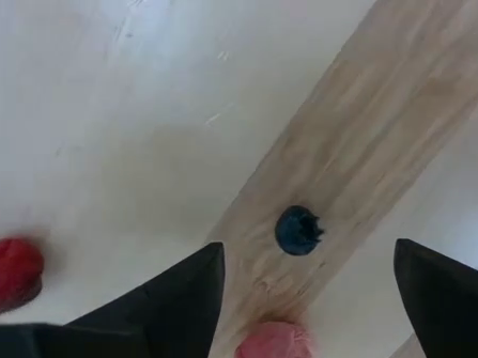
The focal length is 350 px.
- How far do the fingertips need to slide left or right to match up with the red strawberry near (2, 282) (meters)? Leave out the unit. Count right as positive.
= -0.092
